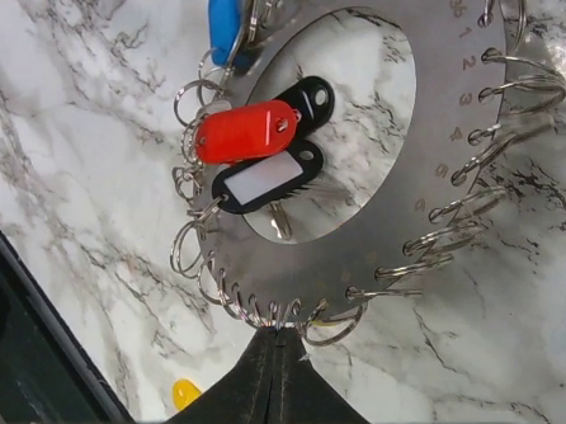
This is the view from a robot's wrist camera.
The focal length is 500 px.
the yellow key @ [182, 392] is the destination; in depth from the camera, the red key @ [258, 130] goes farther
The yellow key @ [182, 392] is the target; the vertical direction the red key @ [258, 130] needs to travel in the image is down.
